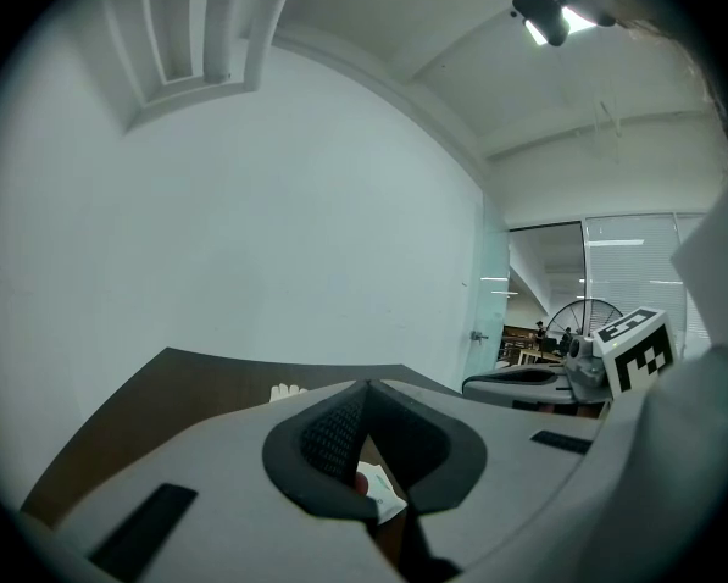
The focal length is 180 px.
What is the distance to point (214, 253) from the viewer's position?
2.041ft

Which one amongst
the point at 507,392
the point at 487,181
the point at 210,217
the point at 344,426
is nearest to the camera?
the point at 344,426

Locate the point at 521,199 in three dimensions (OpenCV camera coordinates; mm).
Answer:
(2209, -1313, 1960)

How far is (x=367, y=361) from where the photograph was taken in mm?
1015

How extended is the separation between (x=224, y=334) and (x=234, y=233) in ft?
1.375

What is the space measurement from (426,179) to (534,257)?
4.121 metres

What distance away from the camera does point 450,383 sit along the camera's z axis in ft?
4.913

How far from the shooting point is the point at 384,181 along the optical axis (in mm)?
1047

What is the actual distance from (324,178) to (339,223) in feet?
0.819

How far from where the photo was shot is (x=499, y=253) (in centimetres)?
190.8

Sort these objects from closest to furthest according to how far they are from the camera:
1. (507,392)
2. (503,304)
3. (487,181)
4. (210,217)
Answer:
(507,392) → (210,217) → (503,304) → (487,181)

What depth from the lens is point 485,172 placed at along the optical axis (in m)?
2.246

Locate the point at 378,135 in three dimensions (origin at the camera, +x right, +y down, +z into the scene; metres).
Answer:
(0.091, -1.036, 1.014)

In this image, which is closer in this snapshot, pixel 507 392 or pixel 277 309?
pixel 507 392

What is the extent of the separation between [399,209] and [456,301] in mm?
915

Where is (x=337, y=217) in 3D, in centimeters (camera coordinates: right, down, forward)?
(-13.7, -37.4, 89.5)

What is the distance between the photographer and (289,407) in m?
0.071

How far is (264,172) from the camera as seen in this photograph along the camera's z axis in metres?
0.698

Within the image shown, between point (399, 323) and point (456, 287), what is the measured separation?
0.705 meters

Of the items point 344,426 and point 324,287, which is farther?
point 324,287

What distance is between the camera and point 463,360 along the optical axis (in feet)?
5.240

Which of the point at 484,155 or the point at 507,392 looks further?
the point at 484,155

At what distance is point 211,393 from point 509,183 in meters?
3.637
